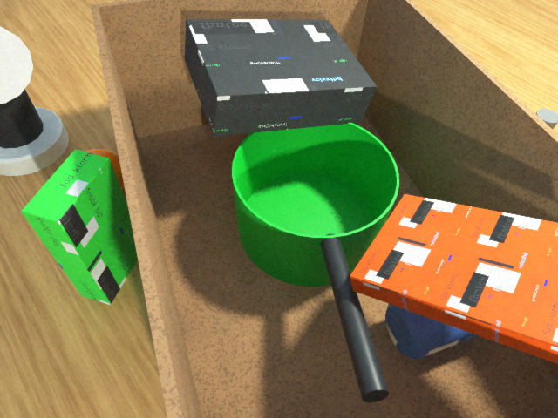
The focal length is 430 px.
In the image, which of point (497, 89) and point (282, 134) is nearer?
point (497, 89)

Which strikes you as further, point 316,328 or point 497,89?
point 316,328

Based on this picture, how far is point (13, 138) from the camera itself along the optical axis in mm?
624

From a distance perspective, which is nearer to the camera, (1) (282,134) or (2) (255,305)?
(2) (255,305)

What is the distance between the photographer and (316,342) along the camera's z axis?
503 millimetres

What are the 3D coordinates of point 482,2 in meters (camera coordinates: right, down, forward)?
(0.488, -0.497, 1.033)

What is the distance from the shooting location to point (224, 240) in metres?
0.586

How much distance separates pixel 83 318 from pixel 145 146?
0.956 feet

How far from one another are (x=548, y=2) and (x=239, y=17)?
34.12 inches

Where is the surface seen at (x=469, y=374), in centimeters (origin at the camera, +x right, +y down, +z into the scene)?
(21.5, 18.7, 48.6)

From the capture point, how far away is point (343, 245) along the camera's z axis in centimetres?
47.4

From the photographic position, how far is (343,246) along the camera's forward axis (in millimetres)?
475

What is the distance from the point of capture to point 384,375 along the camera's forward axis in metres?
0.482

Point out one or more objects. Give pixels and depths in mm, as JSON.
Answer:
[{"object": "pot", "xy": [318, 201], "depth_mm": 628}, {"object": "box", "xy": [274, 75], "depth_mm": 504}]

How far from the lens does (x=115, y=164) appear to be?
593 millimetres

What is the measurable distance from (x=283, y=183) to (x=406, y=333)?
285 millimetres

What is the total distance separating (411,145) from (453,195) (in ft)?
0.348

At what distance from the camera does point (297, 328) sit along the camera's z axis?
0.513 metres
